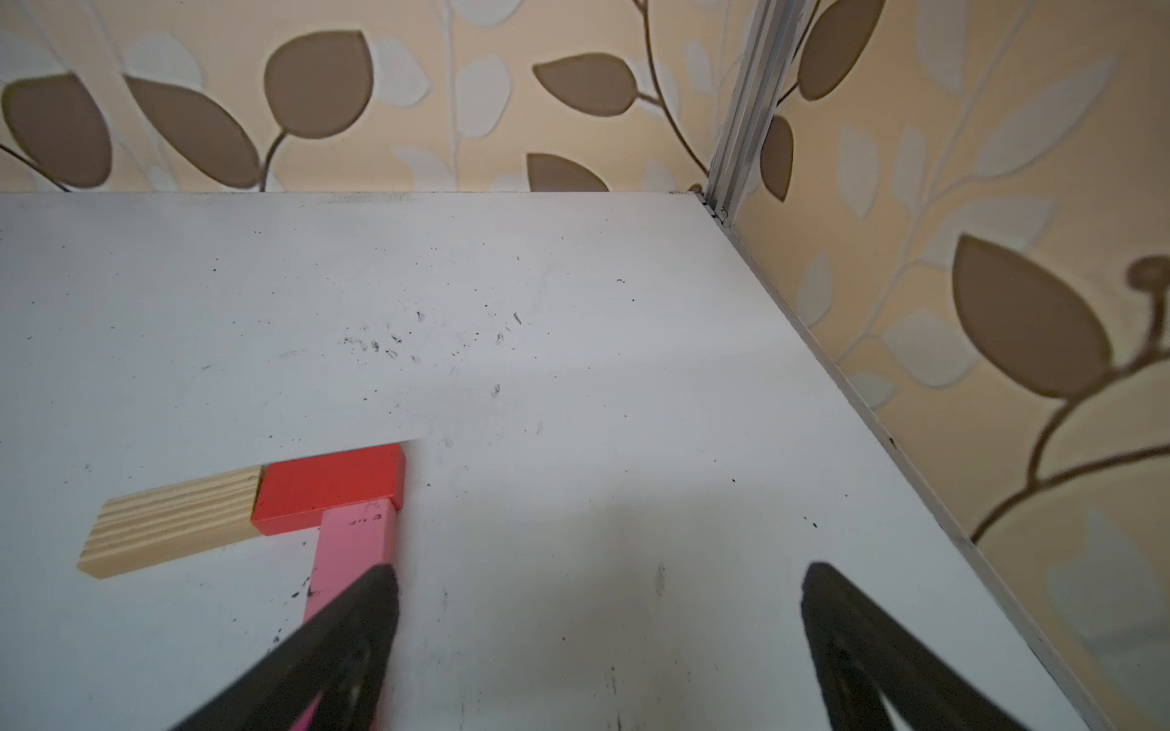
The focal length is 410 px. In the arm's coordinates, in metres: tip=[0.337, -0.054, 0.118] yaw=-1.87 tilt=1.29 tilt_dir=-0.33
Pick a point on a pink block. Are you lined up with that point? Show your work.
Pink block: pixel (351, 549)
Going straight down, the gripper lands at: (568, 701)
Offset right in the image ~ -0.103 m
Offset up in the image ~ 0.046 m
Image right, in the arm's axes = (cos(yaw), sin(yaw)) = (cos(-1.87), sin(-1.87)) = (-0.295, -0.956)
Image up, in the arm's axes = (-sin(yaw), cos(yaw)) = (0.956, -0.295)
Move = offset right * image right + offset up * image up = -0.103 * (-0.295, -0.956) + 0.046 * (0.956, -0.295) = (0.074, 0.085) m
Target = tip + move = (0.337, -0.054) + (0.074, 0.085) = (0.411, 0.031) m
Length of the move = sqrt(0.074**2 + 0.085**2) = 0.113 m
Lined up (within 0.02 m)? 0.113 >= 0.02, so no
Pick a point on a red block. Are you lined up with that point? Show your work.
Red block: pixel (328, 488)
Going straight down, the gripper lands at: (568, 701)
Offset right in the image ~ -0.126 m
Offset up in the image ~ 0.074 m
Image right, in the arm's axes = (cos(yaw), sin(yaw)) = (cos(-1.87), sin(-1.87)) = (-0.295, -0.956)
Image up, in the arm's axes = (-sin(yaw), cos(yaw)) = (0.956, -0.295)
Move = offset right * image right + offset up * image up = -0.126 * (-0.295, -0.956) + 0.074 * (0.956, -0.295) = (0.108, 0.099) m
Target = tip + move = (0.337, -0.054) + (0.108, 0.099) = (0.445, 0.045) m
Length of the move = sqrt(0.108**2 + 0.099**2) = 0.147 m
Lined up (within 0.02 m)? 0.147 >= 0.02, so no
